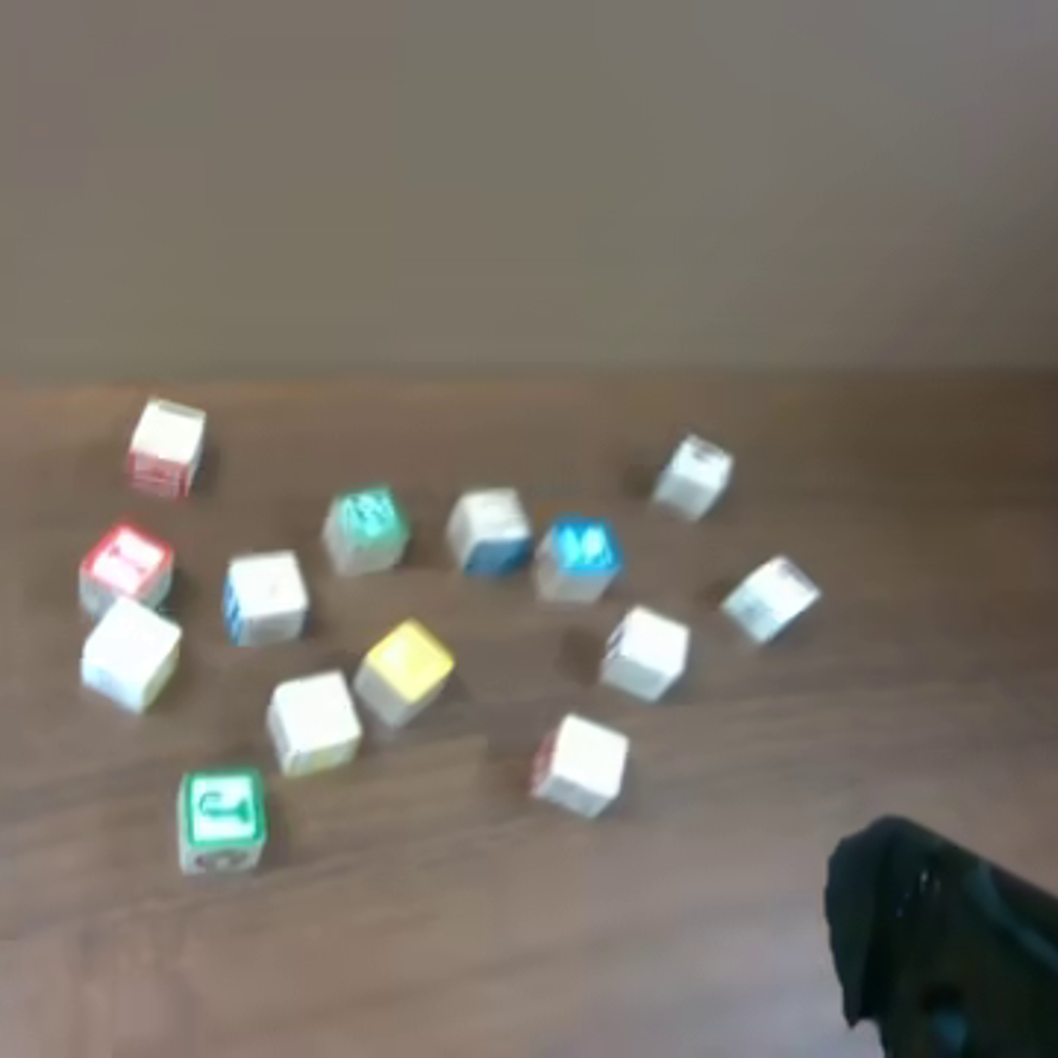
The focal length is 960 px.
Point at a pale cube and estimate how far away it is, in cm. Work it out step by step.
Location: (312, 703)
Endpoints: (300, 681), (326, 768)
Span in pixels = √((326 − 300)² + (768 − 681)²) = 91 px
True span ≈ 3.9 cm
Depth = focal length × true span / span in pixels = 960 × 3.9 / 91 = 41.1 cm
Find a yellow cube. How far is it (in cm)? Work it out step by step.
Location: (404, 674)
Endpoints: (370, 706), (436, 640)
Span in pixels = √((436 − 370)² + (706 − 640)²) = 93 px
True span ≈ 4.2 cm
Depth = focal length × true span / span in pixels = 960 × 4.2 / 93 = 43.4 cm
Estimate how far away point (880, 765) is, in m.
0.490
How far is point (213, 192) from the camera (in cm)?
44.2
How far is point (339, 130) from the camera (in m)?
0.432
